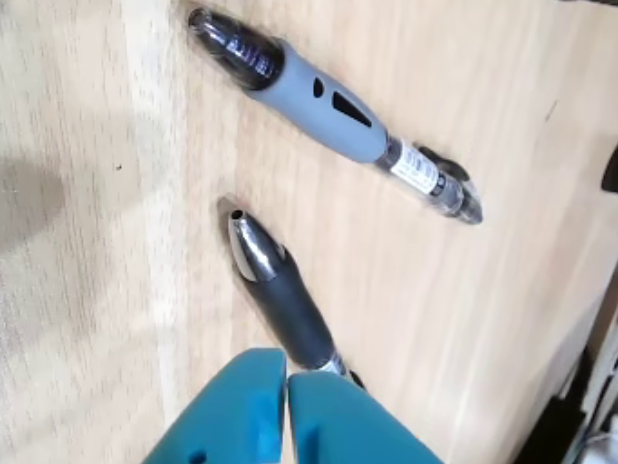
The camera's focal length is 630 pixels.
Question: Find the depth of the point at (403, 323).
Answer: About 35.5cm

Question: What is the distance between the camera and the point at (243, 321)?
Answer: About 23.4cm

Question: what depth is the point at (173, 390) at
Answer: About 21.8cm

Question: How far does the camera sit from the point at (334, 301)?
Answer: About 28.3cm

